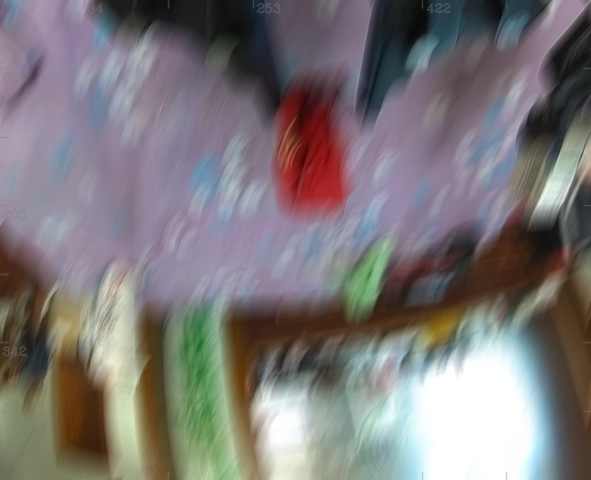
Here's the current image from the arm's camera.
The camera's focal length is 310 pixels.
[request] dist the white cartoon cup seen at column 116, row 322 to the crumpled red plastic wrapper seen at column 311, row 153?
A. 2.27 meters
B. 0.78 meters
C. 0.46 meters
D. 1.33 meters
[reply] C
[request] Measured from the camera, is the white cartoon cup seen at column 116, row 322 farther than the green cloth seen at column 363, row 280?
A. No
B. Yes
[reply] A
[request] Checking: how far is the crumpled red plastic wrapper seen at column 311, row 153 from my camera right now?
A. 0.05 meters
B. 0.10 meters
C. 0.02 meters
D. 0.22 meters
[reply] B
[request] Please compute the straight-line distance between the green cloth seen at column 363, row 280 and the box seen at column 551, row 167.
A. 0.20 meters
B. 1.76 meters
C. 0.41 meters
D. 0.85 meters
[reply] C
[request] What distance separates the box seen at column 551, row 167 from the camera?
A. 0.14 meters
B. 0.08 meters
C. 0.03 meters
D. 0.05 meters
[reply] A
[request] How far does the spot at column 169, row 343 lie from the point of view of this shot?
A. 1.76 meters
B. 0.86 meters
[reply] B
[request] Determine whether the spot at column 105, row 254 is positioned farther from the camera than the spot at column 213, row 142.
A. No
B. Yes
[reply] B
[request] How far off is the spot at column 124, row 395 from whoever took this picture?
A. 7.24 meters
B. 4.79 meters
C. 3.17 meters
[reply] C
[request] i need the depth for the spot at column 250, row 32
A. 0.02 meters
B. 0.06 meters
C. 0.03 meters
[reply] B
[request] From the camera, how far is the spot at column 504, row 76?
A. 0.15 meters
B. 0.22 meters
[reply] B
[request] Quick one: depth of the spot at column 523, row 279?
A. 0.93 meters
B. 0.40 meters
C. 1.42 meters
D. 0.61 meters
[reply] A
